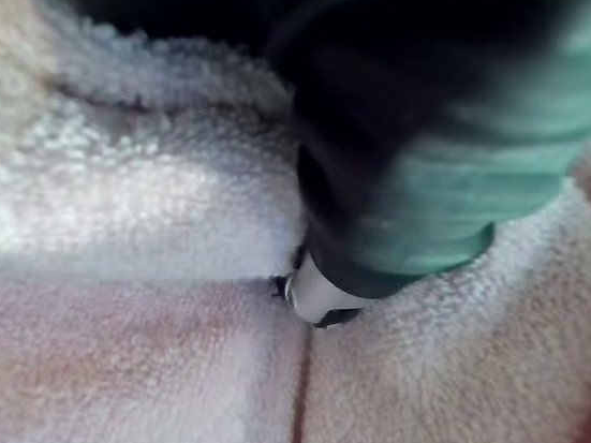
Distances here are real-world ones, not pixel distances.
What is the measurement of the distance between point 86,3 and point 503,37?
83 millimetres

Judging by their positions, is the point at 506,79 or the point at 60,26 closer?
the point at 506,79

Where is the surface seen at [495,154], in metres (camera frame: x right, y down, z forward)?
(0.039, -0.013, 0.065)

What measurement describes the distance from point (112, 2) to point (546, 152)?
9.0 centimetres

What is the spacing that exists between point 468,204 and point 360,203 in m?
0.029

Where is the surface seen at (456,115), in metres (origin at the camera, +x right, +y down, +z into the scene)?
(0.030, -0.020, 0.063)

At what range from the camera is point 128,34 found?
7.1cm

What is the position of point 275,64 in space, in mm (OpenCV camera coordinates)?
(-5, -38, 81)

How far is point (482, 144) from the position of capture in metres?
0.062

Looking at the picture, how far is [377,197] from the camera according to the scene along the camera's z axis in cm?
6.9

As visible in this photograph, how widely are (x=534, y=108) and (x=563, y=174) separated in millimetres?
17

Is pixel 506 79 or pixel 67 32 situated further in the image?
pixel 67 32

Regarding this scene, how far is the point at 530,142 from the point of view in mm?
62

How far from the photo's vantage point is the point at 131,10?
0.226 ft

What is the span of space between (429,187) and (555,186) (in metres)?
0.025

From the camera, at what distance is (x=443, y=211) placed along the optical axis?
9.1cm

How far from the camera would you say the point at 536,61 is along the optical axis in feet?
0.201

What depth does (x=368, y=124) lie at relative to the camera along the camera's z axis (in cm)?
7.6

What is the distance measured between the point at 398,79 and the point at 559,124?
0.104ft

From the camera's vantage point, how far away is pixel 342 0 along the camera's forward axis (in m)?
0.066

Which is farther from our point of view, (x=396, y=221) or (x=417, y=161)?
(x=396, y=221)
